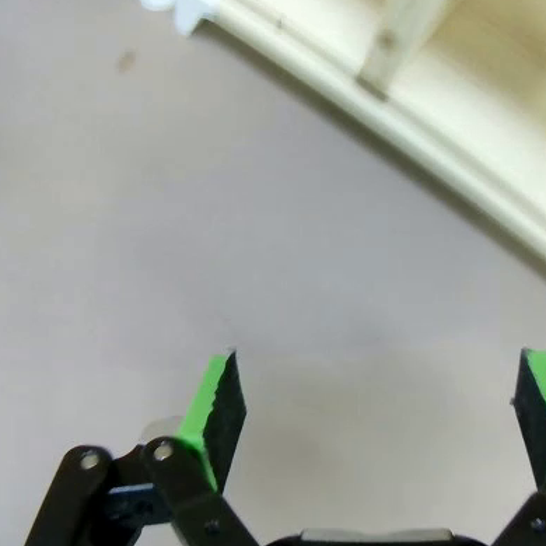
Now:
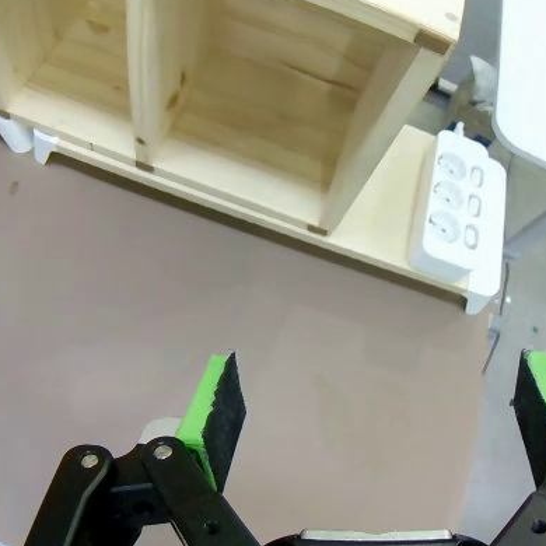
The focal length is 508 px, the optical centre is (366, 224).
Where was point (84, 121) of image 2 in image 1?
out of view
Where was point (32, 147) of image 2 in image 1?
[174, 3]
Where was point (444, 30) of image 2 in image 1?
out of view
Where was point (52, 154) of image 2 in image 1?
[204, 23]
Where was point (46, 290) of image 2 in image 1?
[137, 249]
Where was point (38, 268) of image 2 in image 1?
[132, 206]
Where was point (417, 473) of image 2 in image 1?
out of view
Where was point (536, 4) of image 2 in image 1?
out of view
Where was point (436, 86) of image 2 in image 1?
out of view
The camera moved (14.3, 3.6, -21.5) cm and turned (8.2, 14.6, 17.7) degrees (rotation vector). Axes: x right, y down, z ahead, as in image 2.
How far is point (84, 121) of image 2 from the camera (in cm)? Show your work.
Same point in image 1: out of view, so can't triangulate
Estimated depth: about 47.2 cm
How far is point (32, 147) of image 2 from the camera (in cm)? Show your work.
Same point in image 1: (174, 3)
Lens distortion: too large to triangulate
Estimated depth: about 50.3 cm
